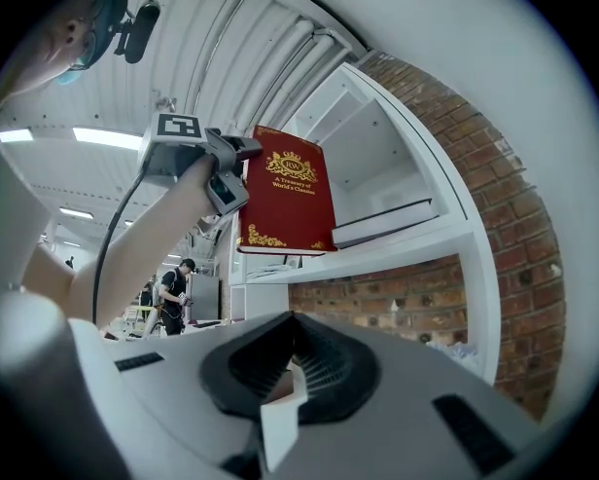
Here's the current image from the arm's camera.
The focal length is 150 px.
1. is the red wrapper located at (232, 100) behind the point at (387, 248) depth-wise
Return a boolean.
I can't answer that: there isn't a red wrapper in the photo.
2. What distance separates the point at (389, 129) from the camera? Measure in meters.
0.293 m, roughly.
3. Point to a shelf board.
(410, 250)
